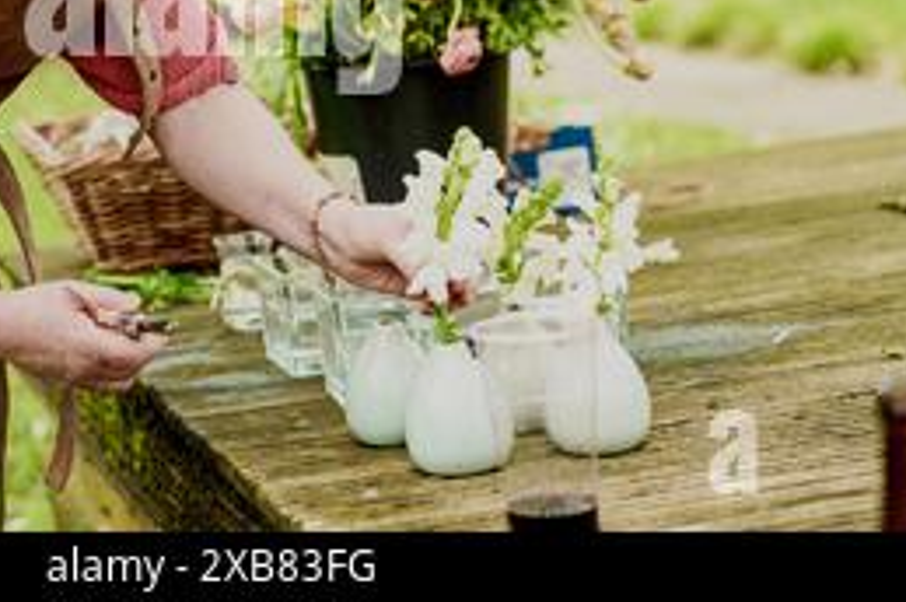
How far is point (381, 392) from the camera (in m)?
2.64
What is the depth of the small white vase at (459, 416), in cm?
255.7
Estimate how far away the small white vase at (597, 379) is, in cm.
258.6
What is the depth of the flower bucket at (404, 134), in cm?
320.5
